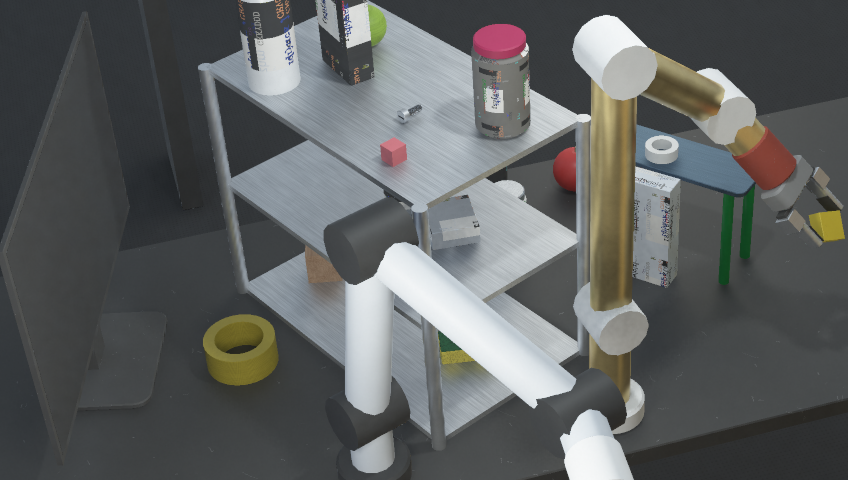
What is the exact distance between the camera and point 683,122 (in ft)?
13.731

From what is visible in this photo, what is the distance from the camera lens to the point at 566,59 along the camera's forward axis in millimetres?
4470

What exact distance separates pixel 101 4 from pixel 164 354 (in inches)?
101.98

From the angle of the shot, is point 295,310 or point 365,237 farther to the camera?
point 295,310

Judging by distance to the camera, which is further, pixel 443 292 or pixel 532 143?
pixel 532 143

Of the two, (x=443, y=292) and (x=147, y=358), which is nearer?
(x=443, y=292)

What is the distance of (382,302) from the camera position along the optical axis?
6.646 ft

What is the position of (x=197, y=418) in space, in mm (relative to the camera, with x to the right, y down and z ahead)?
(-338, 267, 2414)

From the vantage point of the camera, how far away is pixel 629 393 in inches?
91.79

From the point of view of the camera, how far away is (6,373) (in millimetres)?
2523

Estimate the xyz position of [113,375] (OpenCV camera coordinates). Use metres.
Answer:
(-0.478, 0.209, 2.488)

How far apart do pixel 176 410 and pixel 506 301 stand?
546 mm

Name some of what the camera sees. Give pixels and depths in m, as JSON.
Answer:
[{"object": "block", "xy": [393, 152], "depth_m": 2.141}]

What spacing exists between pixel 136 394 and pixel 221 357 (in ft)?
0.463

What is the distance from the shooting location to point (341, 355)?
2491 millimetres

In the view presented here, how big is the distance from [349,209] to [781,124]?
921 millimetres

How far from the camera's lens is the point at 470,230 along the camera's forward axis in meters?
2.335

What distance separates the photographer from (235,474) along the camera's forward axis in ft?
7.597
